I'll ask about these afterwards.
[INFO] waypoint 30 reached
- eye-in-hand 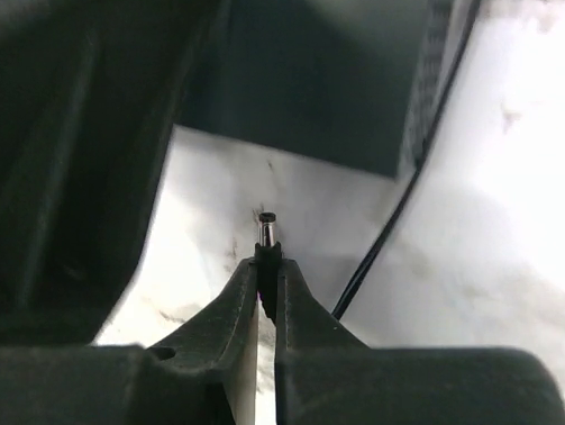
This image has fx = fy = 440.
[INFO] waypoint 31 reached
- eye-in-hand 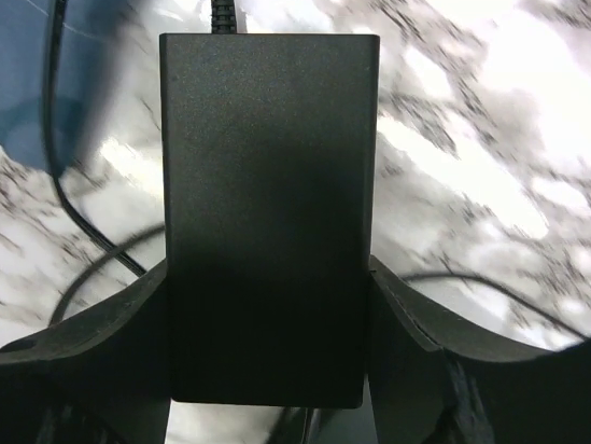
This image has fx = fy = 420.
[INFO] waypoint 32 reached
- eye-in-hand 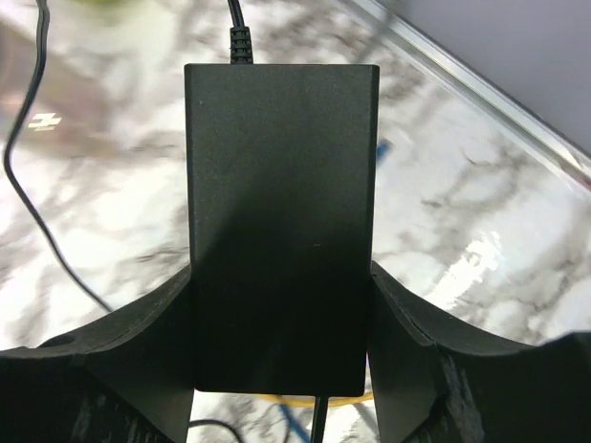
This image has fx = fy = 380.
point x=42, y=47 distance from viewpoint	37.0 centimetres
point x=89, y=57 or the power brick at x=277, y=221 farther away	point x=89, y=57
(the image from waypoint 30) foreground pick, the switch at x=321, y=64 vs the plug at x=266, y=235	the switch
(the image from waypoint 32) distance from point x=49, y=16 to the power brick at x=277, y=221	40.4 centimetres
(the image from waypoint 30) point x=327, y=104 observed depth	9.7 centimetres
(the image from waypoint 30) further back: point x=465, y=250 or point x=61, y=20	point x=465, y=250
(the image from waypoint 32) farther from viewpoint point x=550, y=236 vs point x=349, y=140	point x=550, y=236
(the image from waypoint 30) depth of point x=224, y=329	8.8 centimetres
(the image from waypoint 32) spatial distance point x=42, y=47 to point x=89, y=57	5.1 centimetres
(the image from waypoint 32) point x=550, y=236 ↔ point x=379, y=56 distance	21.3 centimetres
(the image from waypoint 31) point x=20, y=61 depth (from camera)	13.1 centimetres
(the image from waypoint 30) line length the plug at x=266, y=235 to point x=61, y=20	8.2 centimetres
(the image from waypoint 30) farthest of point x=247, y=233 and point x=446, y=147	point x=247, y=233
